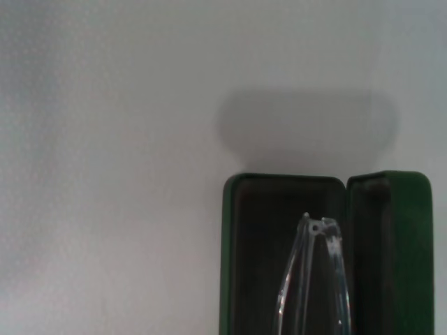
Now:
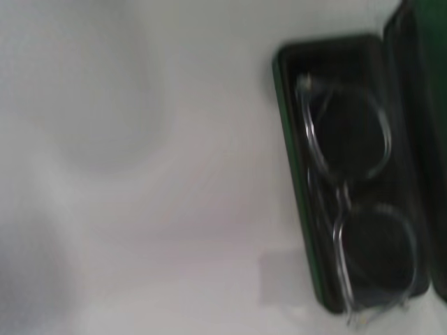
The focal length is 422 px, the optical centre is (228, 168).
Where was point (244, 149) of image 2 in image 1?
[131, 316]
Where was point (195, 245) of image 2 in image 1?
out of view
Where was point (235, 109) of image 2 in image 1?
[135, 266]
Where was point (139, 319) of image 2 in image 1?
out of view
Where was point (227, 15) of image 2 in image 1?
[162, 156]
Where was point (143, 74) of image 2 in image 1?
[37, 196]
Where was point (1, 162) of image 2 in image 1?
out of view
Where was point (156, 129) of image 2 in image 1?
[28, 267]
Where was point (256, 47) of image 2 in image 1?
[183, 200]
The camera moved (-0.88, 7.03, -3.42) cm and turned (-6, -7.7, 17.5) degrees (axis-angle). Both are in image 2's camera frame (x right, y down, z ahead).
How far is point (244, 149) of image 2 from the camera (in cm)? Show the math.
Match in image 1: (131, 316)
Lens distortion: small
Corrected for the turn = (131, 316) rotated by (6, 7.7, -17.5) degrees = (230, 279)
Shift in y = 279 - 149 = 130 px
Pixels from centre = 279 - 168 = 111 px
Depth = (focal length * move down - pixels from centre * move ahead) / shift = (422 * 7.03 - 111 * (-3.42)) / 130 = (2966.66 - (-379.62)) / 130 = 3346.28 / 130 = 25.7 cm
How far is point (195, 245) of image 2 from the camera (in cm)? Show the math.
Match in image 1: out of view, so can't triangulate
Estimated depth ~ 25.0 cm
